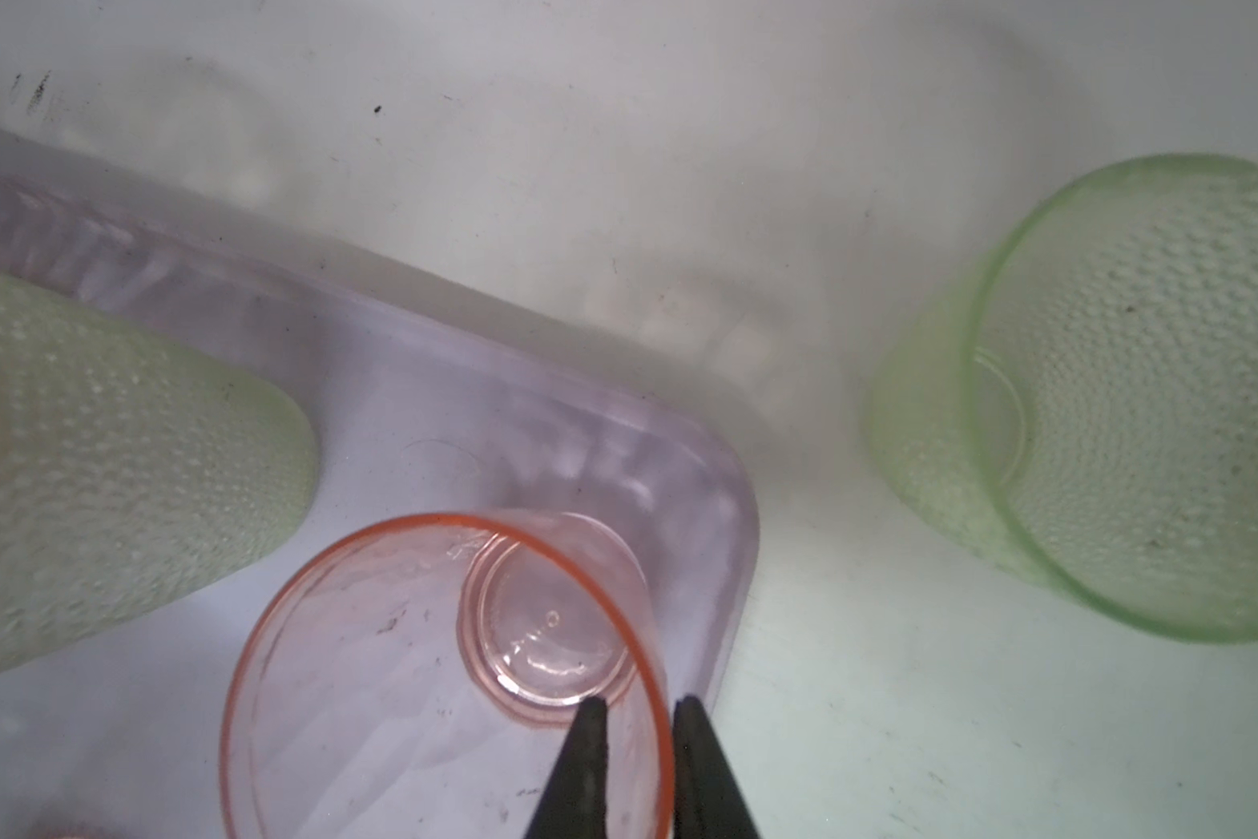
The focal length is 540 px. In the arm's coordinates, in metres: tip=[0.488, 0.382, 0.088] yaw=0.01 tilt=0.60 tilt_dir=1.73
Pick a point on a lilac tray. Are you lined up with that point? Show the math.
Lilac tray: pixel (73, 748)
Going straight down, the gripper lands at: (655, 624)
Gap right in the image ≈ -0.180 m
Gap up in the image ≈ -0.037 m
Image right, in the arm's axes = (cos(yaw), sin(yaw)) = (cos(0.01), sin(0.01)) = (1.000, 0.010)
Image up, in the arm's axes = (-sin(yaw), cos(yaw)) = (-0.010, 1.000)
Move = gap right × image right + gap up × image up = -0.180 × (1.000, 0.010) + (-0.037) × (-0.010, 1.000) = (-0.180, -0.039) m
Target = tip + move = (0.488, 0.382) + (-0.180, -0.039) = (0.308, 0.343) m
Distance to move = √((-0.180)² + (-0.039)²) = 0.184 m
Lined up (within 0.02 m)? 0.184 ≥ 0.02, so no
